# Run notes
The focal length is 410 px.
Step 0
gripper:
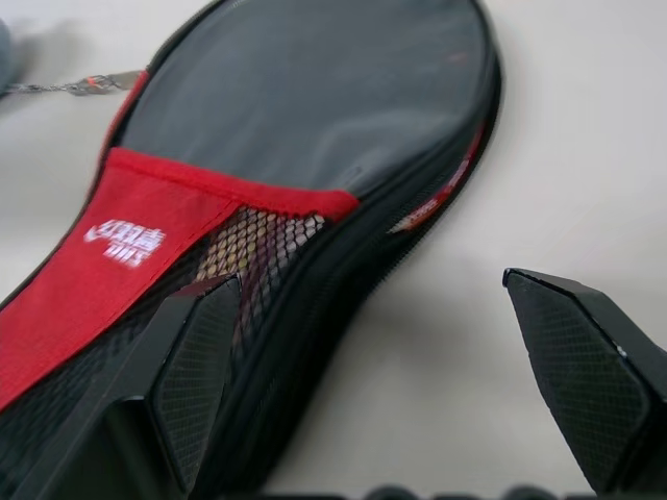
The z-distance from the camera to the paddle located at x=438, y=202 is 164 millimeters.
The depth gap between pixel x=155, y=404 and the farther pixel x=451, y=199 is 107 millimeters.
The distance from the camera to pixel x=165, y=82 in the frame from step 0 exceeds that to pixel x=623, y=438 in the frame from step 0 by 177 millimeters.
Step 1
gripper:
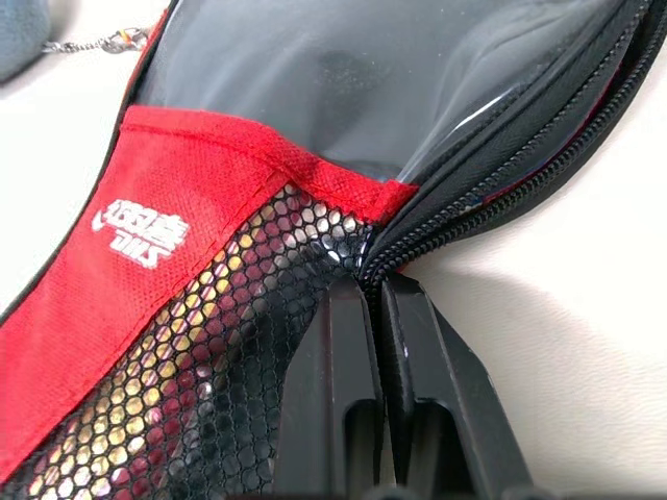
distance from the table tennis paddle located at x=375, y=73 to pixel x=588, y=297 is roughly 76 millimeters
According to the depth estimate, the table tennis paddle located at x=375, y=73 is 111 millimeters from the camera.
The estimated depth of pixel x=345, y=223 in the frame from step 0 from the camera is 146 millimeters.
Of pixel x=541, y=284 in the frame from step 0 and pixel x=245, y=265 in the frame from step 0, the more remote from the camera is pixel x=245, y=265 in the frame from step 0.
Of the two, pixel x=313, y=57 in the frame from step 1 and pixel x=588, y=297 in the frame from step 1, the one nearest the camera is pixel x=588, y=297 in the frame from step 1.
